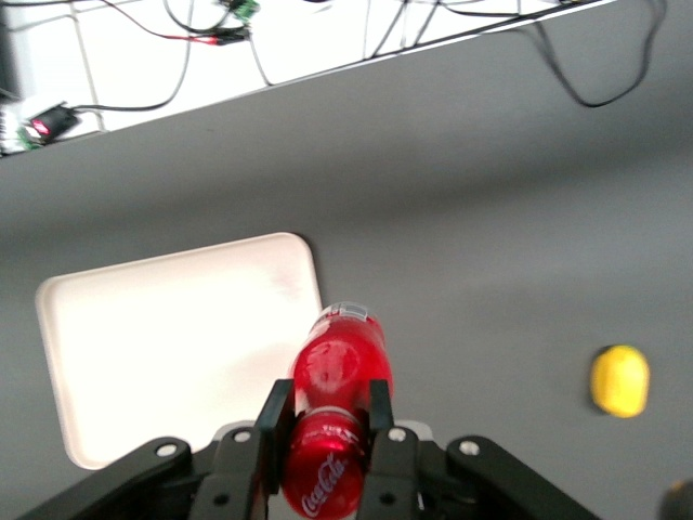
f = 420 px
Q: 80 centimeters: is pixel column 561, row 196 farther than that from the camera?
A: no
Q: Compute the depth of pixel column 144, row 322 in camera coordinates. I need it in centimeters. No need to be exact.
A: Estimated at 55 centimeters.
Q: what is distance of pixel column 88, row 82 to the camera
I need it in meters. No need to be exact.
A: It's roughly 0.57 meters from the lens.
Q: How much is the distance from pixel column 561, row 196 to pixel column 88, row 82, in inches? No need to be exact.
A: It comes to 25 inches.
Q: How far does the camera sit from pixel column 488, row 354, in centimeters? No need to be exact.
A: I'd say 52 centimeters.
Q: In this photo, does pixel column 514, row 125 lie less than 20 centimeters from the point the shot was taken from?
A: no
